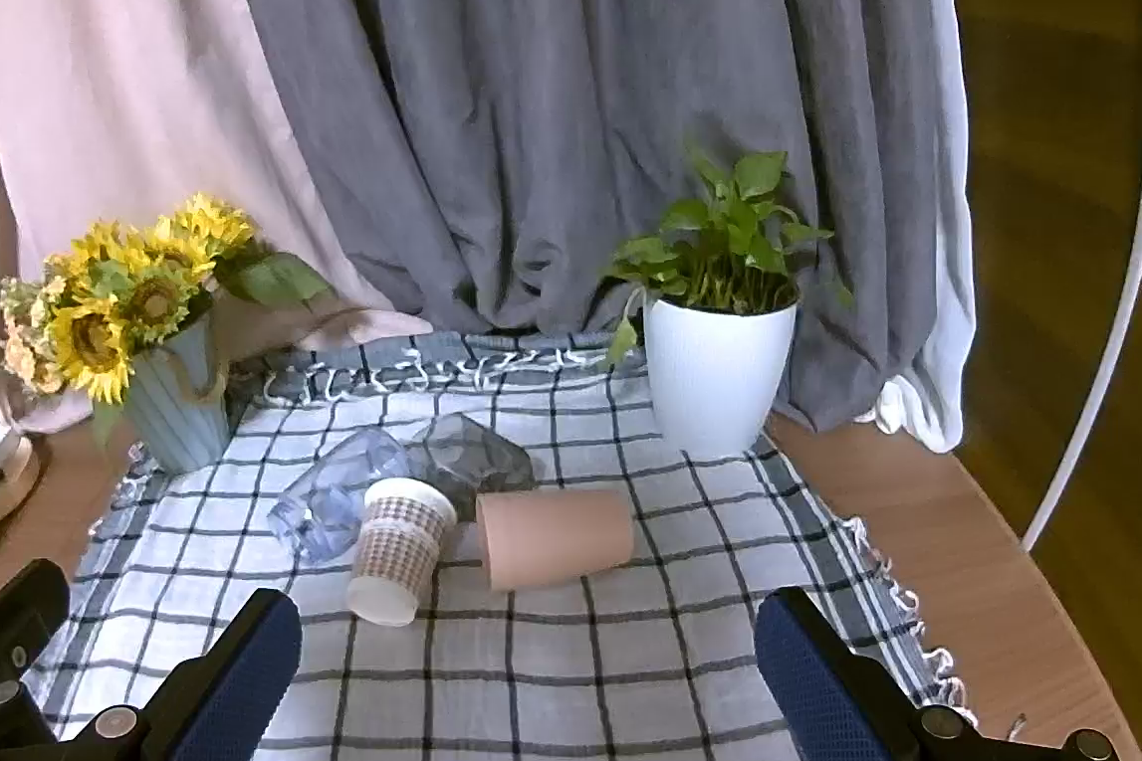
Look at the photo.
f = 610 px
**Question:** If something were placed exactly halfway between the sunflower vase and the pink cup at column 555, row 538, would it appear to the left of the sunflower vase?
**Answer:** No

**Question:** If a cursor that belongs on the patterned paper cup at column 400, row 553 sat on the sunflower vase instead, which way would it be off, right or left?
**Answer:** Left

